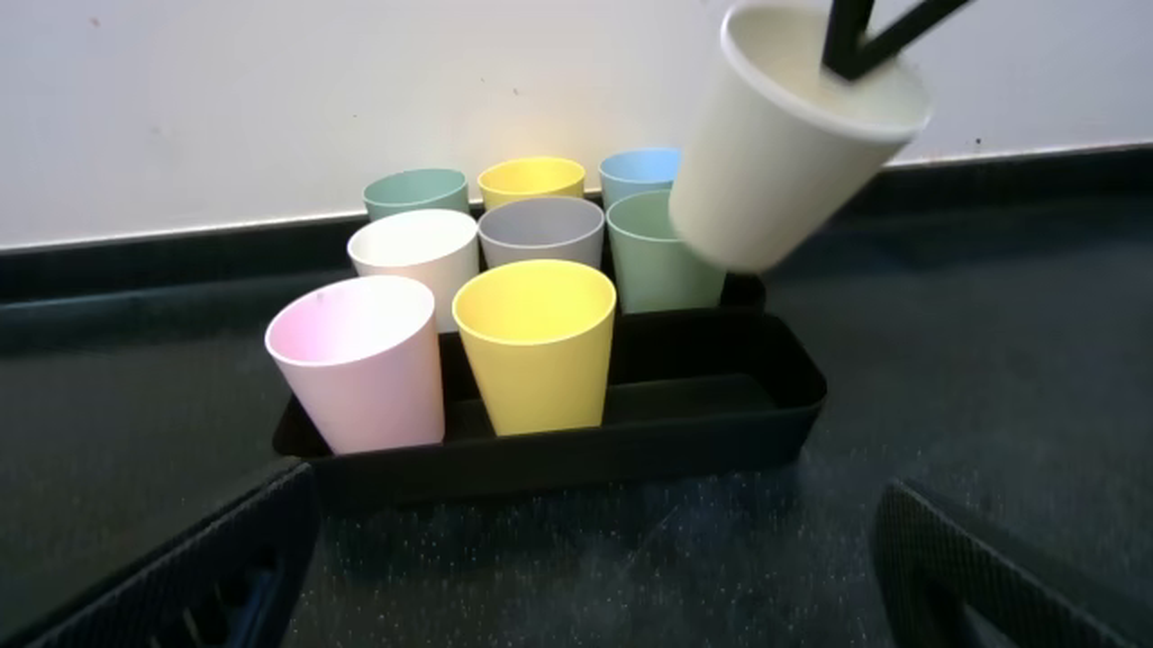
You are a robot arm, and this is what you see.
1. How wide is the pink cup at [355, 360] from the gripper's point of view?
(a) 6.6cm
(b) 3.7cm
(a)
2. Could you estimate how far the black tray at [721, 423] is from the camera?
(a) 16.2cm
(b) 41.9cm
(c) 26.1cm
(c)
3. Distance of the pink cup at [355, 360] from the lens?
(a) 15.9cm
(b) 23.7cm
(b)
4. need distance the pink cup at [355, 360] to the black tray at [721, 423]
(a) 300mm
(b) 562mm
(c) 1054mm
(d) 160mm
(d)
